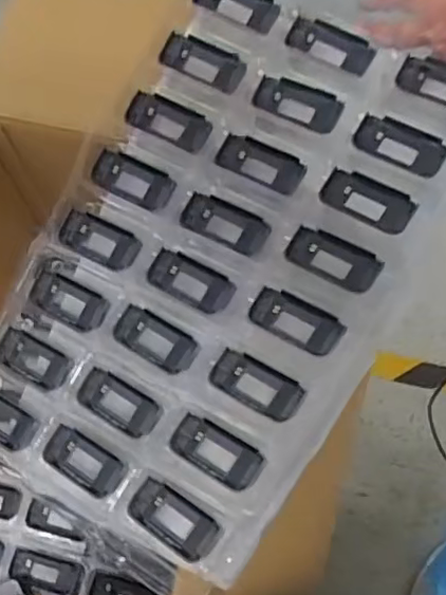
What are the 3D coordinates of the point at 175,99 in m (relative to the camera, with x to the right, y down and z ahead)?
(-0.044, -0.170, 0.594)

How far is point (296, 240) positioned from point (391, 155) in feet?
0.352

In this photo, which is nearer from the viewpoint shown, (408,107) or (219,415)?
(219,415)

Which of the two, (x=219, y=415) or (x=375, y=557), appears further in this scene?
(x=375, y=557)

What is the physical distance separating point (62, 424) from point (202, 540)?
156 mm

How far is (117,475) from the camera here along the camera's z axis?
49.2 cm

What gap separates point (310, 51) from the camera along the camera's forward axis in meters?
0.586

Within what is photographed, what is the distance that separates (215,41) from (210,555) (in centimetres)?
44.1

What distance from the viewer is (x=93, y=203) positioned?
22.76 inches

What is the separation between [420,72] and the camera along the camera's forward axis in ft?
1.892

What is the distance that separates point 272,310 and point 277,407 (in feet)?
0.268

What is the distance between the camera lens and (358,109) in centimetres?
56.8

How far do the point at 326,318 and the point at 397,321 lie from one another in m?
0.607

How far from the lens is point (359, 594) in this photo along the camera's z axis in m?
0.924

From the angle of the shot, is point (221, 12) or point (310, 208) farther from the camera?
point (221, 12)

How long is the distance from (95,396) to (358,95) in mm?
334

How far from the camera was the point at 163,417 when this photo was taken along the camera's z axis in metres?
0.502

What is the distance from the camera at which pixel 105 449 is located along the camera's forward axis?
0.504 m

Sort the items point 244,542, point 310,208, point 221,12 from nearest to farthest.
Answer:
1. point 244,542
2. point 310,208
3. point 221,12

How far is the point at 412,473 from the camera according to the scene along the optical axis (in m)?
1.001

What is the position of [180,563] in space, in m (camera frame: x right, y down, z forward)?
(-0.032, 0.198, 0.447)

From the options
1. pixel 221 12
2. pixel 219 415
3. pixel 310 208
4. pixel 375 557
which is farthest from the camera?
pixel 375 557

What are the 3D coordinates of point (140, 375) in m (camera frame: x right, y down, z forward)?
(-0.069, 0.067, 0.519)
